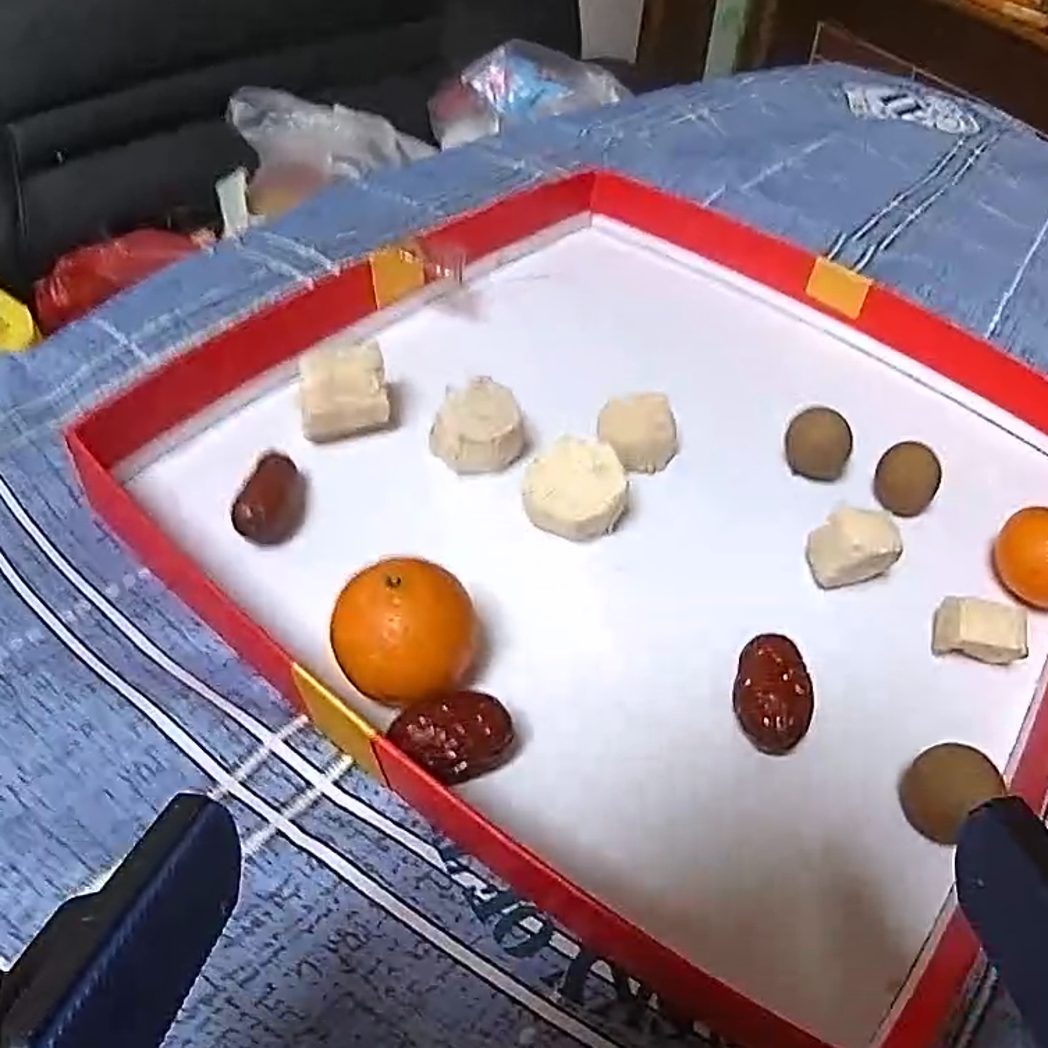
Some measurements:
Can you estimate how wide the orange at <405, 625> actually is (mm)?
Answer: 32 millimetres
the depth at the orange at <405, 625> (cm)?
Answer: 17.8 centimetres
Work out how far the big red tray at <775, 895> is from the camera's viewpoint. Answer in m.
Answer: 0.174 metres
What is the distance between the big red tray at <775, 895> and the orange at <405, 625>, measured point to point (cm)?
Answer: 9.9 centimetres
